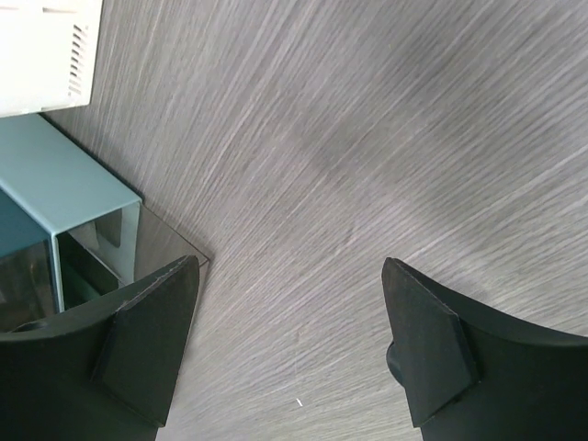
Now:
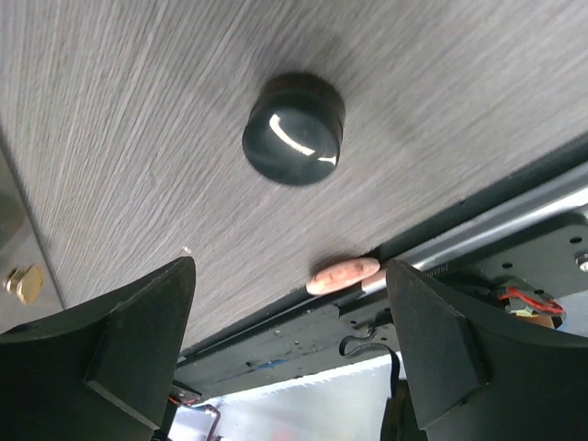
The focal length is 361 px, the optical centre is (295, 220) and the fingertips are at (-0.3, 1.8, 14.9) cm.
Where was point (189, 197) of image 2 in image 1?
[320, 362]
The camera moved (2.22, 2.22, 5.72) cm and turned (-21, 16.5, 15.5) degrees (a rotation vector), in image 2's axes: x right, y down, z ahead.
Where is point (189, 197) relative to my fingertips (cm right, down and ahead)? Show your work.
Same point in image 1: (320, 362)
Lens distortion: small
Corrected for the turn = (320, 362) rotated by (21, -16.5, -15.5) degrees = (235, 227)
Disparity in x = 235 - 189 = 46 px
Pixels from centre = 235 - 295 = -60 px
Depth = (focal length * move right - pixels from centre * move ahead) / disparity = (361 * 2.22 - (-60) * 5.72) / 46 = (801.42 - (-343.2)) / 46 = 1144.62 / 46 = 24.9 cm
Right of the camera = (x - centre x) * depth / focal length = (189 - 295) * 24.9 / 361 = -7.3 cm
Down from the camera = (y - centre y) * depth / focal length = (197 - 220) * 24.9 / 361 = -1.6 cm
From the fingertips = (right, down, depth) - fingertips = (-7.3, -1.6, 24.9) - (-0.3, 1.8, 14.9) = (-7.0, -3.4, 10.0) cm
Would closing now pinch that exact spot? no
